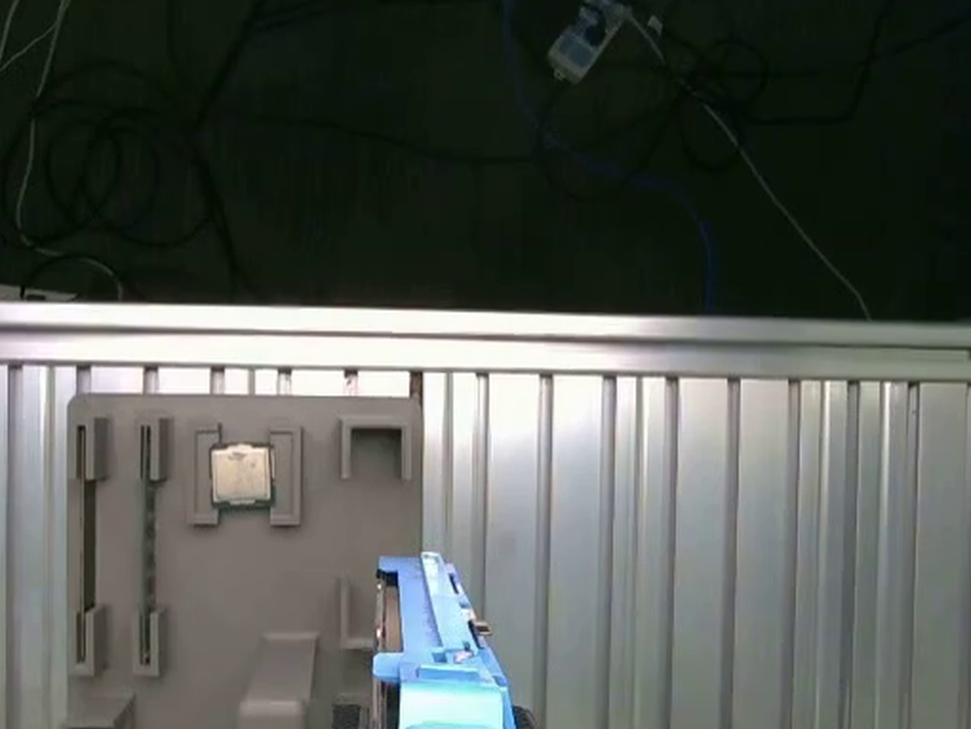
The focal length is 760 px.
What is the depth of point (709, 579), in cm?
47.3
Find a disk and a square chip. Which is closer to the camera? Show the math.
Disk: at (440, 646), depth ≈ 15.3 cm
Square chip: at (238, 474), depth ≈ 43.4 cm
Compare the depths: 15.3 < 43.4
Closer to the camera: disk
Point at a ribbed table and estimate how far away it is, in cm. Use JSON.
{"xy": [735, 587], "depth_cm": 47.4}
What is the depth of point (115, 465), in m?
0.44
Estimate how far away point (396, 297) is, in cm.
130.0
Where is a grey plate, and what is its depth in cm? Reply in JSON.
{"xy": [164, 623], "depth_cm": 43.7}
